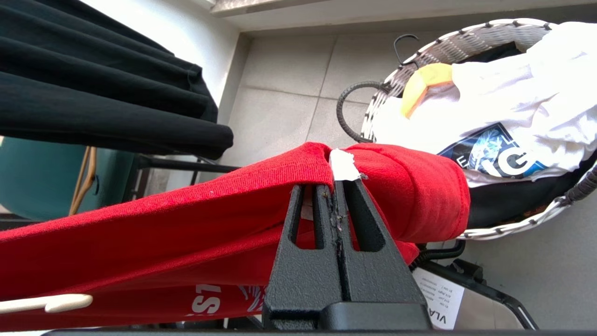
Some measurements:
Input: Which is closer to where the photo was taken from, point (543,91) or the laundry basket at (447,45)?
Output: point (543,91)
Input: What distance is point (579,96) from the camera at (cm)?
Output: 37.1 cm
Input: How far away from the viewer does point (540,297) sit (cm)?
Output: 64.1 cm
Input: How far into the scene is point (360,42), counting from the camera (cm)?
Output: 108.7 cm
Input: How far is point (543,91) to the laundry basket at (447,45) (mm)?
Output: 188 mm
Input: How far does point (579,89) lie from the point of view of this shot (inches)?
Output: 14.7 in
